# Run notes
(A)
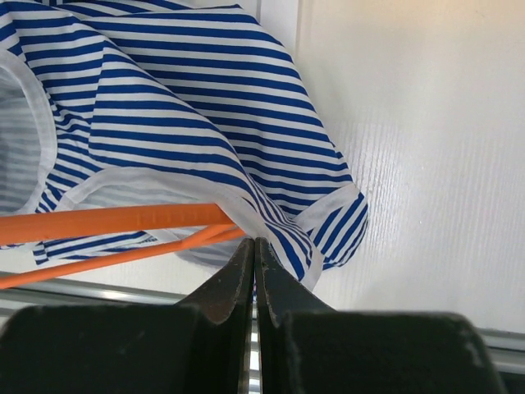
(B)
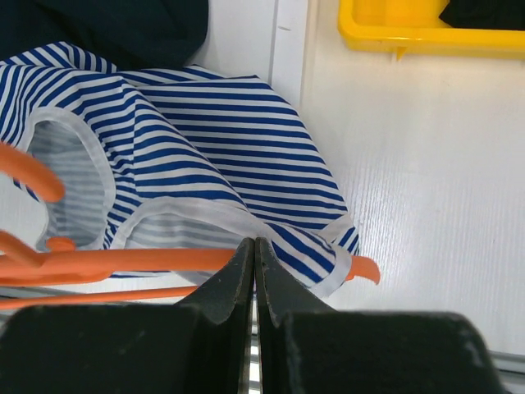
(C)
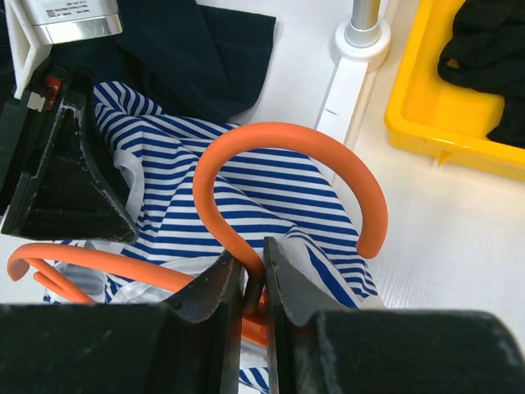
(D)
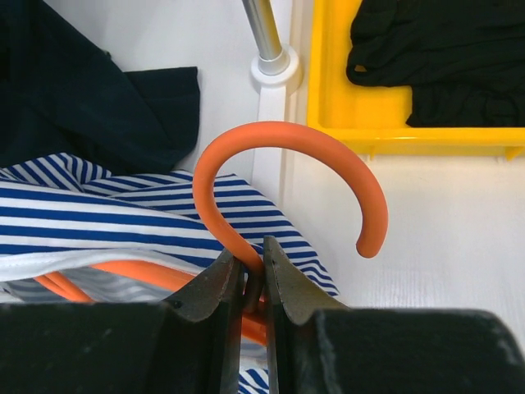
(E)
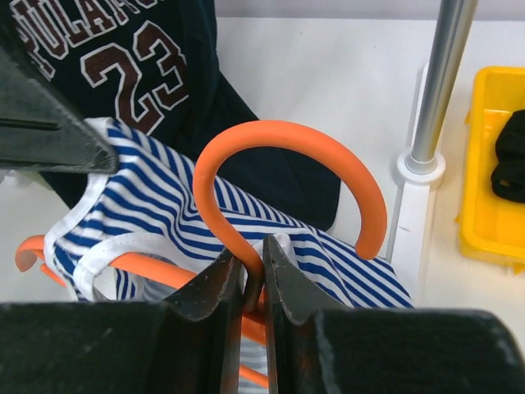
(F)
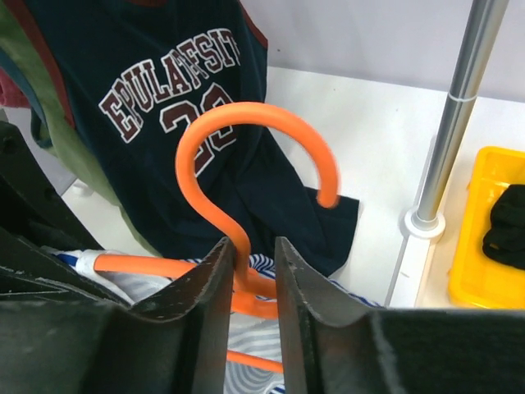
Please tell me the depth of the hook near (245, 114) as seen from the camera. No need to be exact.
Maybe 0.10 meters.

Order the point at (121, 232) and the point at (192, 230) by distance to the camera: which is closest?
I'd say the point at (192, 230).

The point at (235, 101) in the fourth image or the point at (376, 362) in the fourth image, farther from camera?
It's the point at (235, 101) in the fourth image.

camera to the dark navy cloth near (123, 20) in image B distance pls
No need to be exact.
About 0.30 meters.

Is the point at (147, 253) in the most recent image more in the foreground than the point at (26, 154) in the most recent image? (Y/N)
N

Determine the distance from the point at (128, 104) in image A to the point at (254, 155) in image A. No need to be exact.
Roughly 0.10 meters in a straight line.

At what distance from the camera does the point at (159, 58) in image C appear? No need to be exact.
Somewhere near 0.33 meters.

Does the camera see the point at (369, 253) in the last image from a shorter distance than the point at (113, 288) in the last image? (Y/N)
N

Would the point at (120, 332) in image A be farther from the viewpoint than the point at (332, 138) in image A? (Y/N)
N

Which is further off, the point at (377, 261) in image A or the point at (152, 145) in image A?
That would be the point at (377, 261) in image A.

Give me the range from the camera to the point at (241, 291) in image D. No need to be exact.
Looks like 0.11 meters.

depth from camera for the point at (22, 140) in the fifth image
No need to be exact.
The point at (22, 140) in the fifth image sits about 0.17 meters away.

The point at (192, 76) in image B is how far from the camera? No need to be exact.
0.31 meters, roughly.

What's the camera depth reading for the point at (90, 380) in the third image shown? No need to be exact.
Roughly 0.03 meters from the viewpoint.

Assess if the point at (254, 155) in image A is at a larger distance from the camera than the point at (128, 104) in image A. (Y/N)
Y

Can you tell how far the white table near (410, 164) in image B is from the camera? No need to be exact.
That's 0.32 meters.

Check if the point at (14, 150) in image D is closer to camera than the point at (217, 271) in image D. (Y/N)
N

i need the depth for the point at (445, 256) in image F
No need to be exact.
0.46 meters or so.

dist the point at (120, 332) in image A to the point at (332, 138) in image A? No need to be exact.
I get 0.26 meters.

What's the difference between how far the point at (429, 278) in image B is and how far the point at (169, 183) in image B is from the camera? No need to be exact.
By about 0.10 meters.

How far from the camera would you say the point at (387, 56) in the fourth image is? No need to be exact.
Looks like 0.34 meters.

